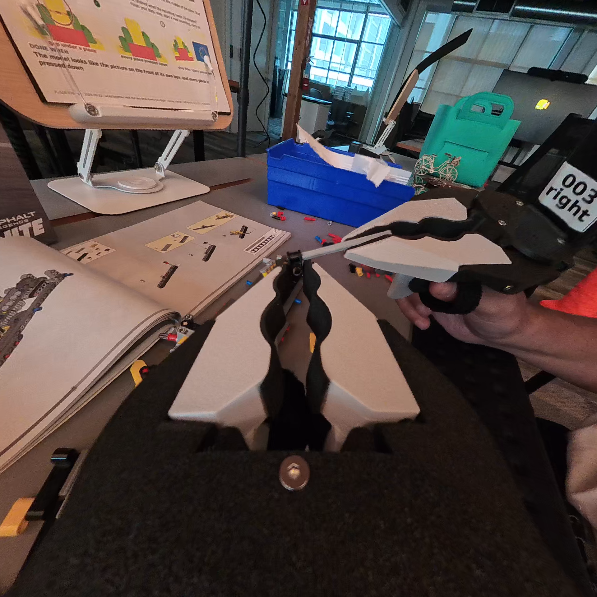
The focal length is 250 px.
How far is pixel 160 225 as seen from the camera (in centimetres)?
38.0

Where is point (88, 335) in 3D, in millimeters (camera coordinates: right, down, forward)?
(-163, 29, 194)

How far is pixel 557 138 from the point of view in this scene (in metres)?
1.029

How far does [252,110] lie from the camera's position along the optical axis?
4.853 metres

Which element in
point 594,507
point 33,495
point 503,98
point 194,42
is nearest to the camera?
point 33,495

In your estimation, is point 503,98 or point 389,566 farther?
point 503,98

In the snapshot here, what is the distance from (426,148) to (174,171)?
1158 mm

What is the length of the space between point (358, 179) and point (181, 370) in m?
0.467

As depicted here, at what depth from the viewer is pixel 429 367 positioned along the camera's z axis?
0.077 meters

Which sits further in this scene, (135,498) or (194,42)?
(194,42)

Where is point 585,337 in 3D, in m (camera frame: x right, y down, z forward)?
(0.273, 0.037, 0.238)

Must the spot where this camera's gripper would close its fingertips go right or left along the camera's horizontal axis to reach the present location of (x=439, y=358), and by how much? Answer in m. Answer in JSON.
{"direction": "right", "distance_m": 0.140}

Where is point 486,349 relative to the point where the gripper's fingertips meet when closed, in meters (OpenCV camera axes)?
(0.198, 0.068, 0.111)

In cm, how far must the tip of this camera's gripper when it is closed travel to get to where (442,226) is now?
10.4

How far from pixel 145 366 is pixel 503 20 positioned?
8.453 meters

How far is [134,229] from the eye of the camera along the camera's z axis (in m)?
0.358

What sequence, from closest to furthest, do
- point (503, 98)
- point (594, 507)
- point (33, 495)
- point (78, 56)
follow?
1. point (33, 495)
2. point (594, 507)
3. point (78, 56)
4. point (503, 98)

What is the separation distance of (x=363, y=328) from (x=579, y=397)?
1843mm

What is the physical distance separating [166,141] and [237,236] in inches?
150.02

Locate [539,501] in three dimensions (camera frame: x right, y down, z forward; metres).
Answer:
(0.152, 0.128, 0.158)

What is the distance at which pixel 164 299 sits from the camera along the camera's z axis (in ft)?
0.863

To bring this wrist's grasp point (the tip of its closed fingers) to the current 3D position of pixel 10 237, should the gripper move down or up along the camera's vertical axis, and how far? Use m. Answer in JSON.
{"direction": "up", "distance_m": 0.046}

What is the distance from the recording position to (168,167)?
1.950 ft

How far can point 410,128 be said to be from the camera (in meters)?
4.181

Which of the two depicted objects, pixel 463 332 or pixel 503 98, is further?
pixel 503 98

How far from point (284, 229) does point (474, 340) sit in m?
0.331

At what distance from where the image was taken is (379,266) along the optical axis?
0.149 m
